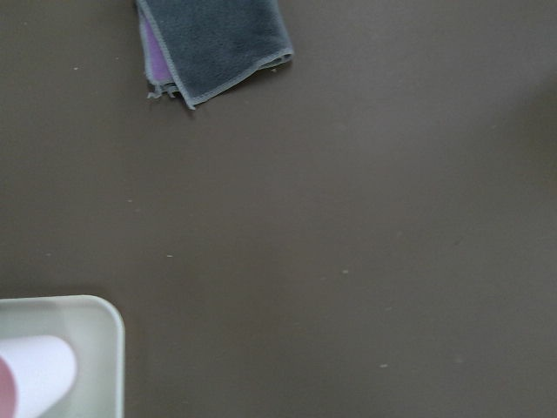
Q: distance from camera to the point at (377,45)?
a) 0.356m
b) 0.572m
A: a
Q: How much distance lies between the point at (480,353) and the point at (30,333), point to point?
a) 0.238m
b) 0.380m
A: b
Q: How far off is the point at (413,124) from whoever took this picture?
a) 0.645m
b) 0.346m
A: b
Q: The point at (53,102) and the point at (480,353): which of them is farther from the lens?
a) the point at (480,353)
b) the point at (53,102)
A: b
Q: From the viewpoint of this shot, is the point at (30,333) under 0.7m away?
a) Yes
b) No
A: a
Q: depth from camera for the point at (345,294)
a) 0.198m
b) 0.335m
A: b
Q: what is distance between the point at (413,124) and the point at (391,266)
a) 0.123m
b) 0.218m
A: a
